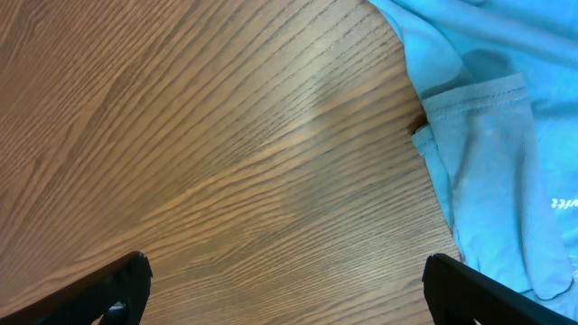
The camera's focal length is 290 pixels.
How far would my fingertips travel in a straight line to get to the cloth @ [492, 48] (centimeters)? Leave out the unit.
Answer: 18.1
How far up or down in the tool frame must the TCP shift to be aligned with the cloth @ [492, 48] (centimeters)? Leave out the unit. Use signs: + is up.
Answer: 6.0
